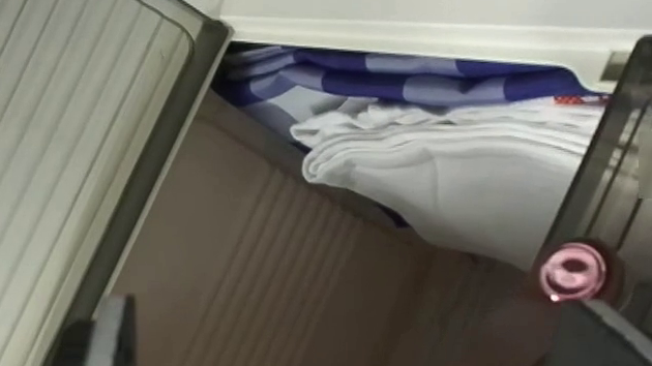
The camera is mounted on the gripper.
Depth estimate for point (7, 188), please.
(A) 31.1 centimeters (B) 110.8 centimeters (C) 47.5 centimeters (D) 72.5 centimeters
(A) 31.1 centimeters
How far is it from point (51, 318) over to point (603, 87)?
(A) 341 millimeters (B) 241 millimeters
(B) 241 millimeters
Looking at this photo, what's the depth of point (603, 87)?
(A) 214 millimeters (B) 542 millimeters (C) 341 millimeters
(A) 214 millimeters
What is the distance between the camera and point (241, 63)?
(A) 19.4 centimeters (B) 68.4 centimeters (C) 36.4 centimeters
(C) 36.4 centimeters
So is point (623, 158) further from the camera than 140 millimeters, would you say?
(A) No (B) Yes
(B) Yes
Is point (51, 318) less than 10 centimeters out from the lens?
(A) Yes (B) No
(B) No
